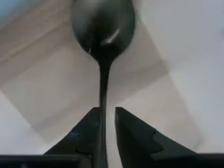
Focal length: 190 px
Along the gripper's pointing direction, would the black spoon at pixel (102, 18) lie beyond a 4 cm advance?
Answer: No.
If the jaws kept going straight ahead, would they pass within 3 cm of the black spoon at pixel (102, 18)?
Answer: No.
